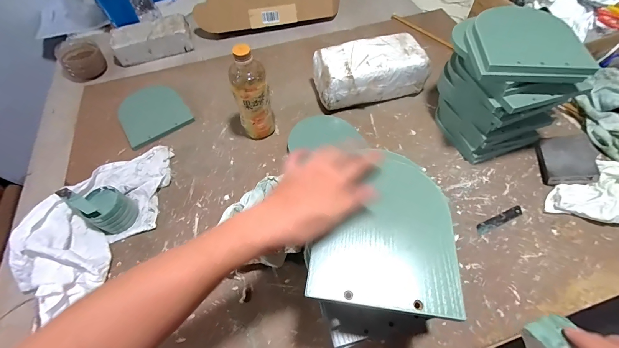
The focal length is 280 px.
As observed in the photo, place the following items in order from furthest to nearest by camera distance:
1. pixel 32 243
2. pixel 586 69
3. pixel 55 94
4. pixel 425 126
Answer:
pixel 55 94
pixel 425 126
pixel 32 243
pixel 586 69

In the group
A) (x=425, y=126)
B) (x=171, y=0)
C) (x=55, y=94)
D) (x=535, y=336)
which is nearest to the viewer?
(x=535, y=336)

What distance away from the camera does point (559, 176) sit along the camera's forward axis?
1.697 ft

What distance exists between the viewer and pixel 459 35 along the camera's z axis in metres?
0.504

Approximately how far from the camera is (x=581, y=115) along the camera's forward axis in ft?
2.074

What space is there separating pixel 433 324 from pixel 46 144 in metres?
0.893

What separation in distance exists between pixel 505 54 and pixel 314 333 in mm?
508

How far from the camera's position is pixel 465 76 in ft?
1.657

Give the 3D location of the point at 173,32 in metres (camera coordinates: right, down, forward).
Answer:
(-0.384, -0.399, 0.793)

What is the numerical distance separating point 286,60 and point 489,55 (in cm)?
50.8

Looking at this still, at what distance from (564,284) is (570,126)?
37.8 centimetres

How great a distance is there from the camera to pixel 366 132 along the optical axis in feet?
2.083

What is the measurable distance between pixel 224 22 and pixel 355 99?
0.501 m

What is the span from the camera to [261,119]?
0.581 m

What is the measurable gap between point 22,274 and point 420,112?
2.715ft

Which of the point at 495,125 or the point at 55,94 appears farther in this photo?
the point at 55,94

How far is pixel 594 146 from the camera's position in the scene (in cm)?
58.4

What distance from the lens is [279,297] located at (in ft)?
1.473

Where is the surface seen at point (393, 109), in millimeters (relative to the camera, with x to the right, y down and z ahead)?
(201, -155, 672)

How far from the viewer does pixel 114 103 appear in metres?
0.728

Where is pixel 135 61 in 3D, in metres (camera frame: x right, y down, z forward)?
(-0.505, -0.325, 0.814)

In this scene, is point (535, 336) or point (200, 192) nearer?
point (535, 336)
